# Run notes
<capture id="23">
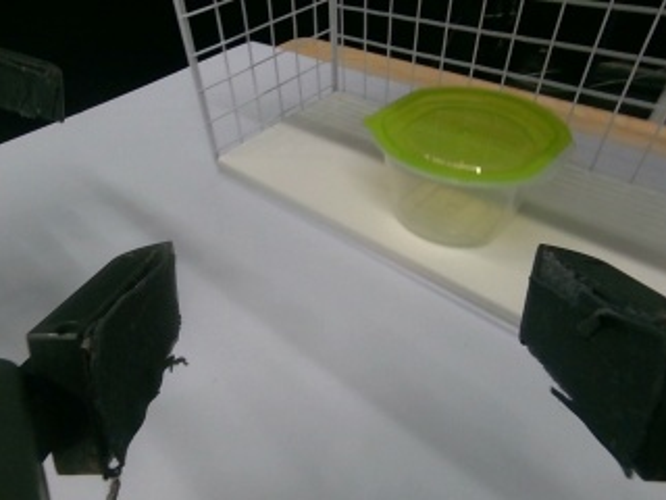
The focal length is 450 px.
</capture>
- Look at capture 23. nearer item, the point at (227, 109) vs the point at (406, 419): the point at (406, 419)
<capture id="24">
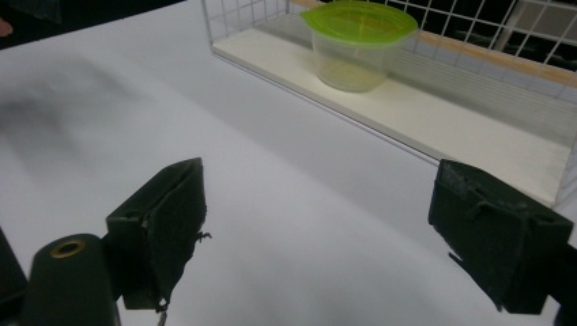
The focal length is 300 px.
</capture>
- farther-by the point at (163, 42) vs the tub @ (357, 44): 17.1 cm
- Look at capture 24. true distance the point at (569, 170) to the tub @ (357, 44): 19.6 cm
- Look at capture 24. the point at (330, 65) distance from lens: 29.6 cm
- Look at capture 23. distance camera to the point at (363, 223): 30.3 cm
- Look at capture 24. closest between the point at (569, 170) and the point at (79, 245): the point at (79, 245)
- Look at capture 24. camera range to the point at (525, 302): 6.6 cm
